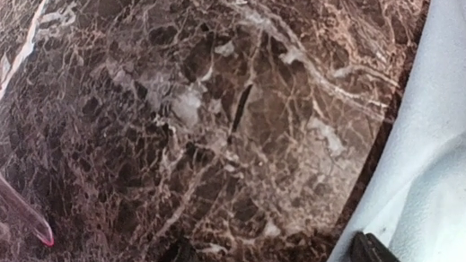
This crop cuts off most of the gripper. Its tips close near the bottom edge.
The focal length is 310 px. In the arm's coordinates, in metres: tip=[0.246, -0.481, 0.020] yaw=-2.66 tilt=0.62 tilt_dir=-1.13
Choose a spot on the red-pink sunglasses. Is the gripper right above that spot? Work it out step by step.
Red-pink sunglasses: pixel (21, 212)
Spot straight below the gripper: (275, 247)
Error right in the image: about -0.110 m
Error up in the image: about 0.002 m
Image right, in the arm's axes = (cos(yaw), sin(yaw)) = (cos(-2.66), sin(-2.66)) = (-0.886, -0.463)
Image up, in the arm's axes = (-sin(yaw), cos(yaw)) = (0.463, -0.886)
Move = error right * image right + error up * image up = -0.110 * (-0.886, -0.463) + 0.002 * (0.463, -0.886) = (0.098, 0.049) m
Goal = tip + move = (0.246, -0.481) + (0.098, 0.049) = (0.344, -0.432) m
Length of the move = sqrt(0.098^2 + 0.049^2) = 0.110 m
Lined up (within 0.02 m)? 0.110 >= 0.02, so no
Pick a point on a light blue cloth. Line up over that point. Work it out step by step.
Light blue cloth: pixel (456, 141)
Spot straight below the gripper: (275, 247)
Error right in the image: about 0.069 m
Error up in the image: about 0.034 m
Image right, in the arm's axes = (cos(yaw), sin(yaw)) = (cos(-2.66), sin(-2.66)) = (-0.886, -0.463)
Image up, in the arm's axes = (-sin(yaw), cos(yaw)) = (0.463, -0.886)
Move = error right * image right + error up * image up = 0.069 * (-0.886, -0.463) + 0.034 * (0.463, -0.886) = (-0.045, -0.062) m
Goal = tip + move = (0.246, -0.481) + (-0.045, -0.062) = (0.201, -0.543) m
Length of the move = sqrt((-0.045)^2 + (-0.062)^2) = 0.077 m
Lined up to begin with (within 0.02 m)? 0.077 >= 0.02, so no
